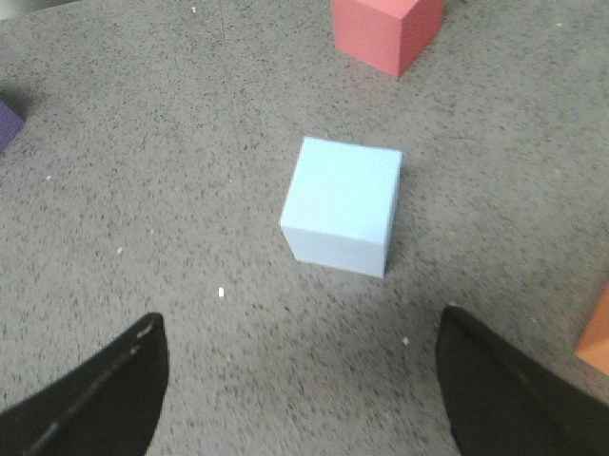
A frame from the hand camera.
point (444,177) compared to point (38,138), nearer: Point (444,177).
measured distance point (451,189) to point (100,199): 10 inches.
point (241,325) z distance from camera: 12 inches.
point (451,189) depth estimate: 13 inches.
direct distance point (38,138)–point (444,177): 13 inches.
